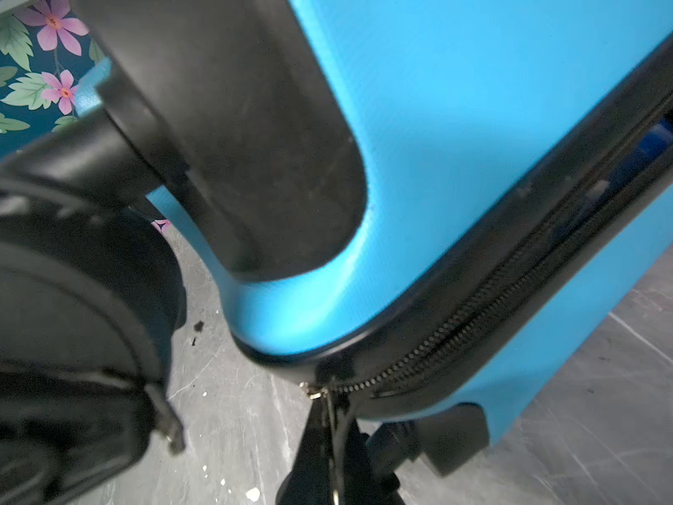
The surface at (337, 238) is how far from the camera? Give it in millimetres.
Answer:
61 mm
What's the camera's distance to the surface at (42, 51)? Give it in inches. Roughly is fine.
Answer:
18 in
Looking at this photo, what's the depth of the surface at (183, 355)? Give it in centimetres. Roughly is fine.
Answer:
38 cm
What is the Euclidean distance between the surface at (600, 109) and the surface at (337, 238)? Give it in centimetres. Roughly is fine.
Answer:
6 cm
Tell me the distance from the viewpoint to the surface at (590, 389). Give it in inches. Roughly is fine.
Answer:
8 in
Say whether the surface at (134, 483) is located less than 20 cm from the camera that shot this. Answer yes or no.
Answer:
no
